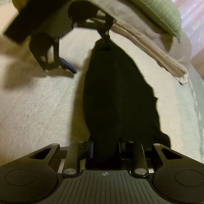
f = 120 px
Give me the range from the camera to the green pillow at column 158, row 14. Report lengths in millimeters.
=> ~341 millimeters
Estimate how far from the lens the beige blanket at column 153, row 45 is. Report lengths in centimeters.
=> ~42.1 centimeters
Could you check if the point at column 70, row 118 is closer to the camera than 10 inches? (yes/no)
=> yes
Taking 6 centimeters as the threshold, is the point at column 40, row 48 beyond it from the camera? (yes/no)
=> yes
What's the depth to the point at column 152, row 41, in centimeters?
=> ~41.5 centimeters
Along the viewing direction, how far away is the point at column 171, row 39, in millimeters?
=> ~407 millimeters
